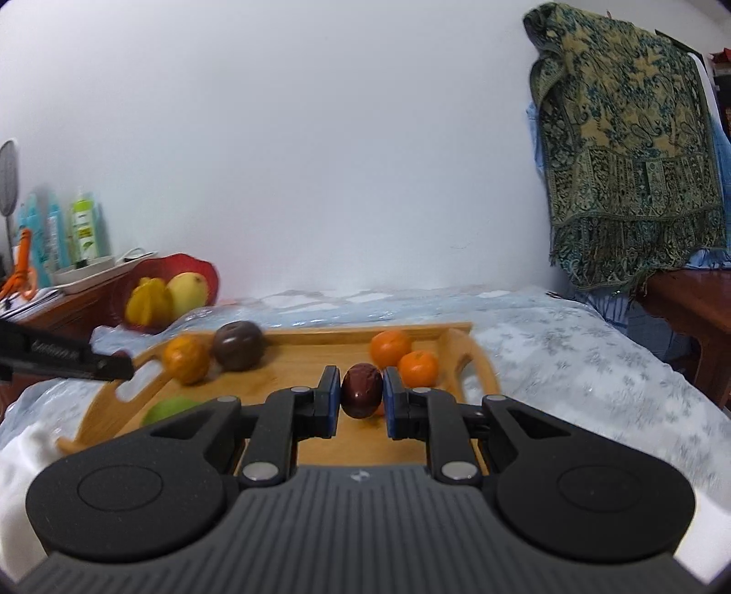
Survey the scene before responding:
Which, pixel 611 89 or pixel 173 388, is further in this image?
pixel 611 89

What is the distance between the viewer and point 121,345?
0.447 m

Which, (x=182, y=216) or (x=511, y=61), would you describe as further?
(x=182, y=216)

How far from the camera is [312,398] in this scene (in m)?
0.101

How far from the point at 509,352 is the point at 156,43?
41.37 inches

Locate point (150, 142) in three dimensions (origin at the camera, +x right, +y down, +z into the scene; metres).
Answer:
(-0.532, -0.376, 0.685)

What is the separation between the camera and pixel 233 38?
606 millimetres

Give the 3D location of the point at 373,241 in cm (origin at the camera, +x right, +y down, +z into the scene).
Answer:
(2.7, -10.6, 72.9)

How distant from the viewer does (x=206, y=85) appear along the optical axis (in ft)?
2.109

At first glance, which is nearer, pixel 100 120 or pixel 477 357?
pixel 477 357

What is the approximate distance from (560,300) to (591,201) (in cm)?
20.7

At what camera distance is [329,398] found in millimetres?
103

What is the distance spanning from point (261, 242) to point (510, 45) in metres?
0.748

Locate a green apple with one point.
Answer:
[170,409]

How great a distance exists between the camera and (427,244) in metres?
0.723

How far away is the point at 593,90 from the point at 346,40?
21.36 inches

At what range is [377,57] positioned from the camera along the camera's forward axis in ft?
2.012

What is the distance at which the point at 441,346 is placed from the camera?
36.4 centimetres
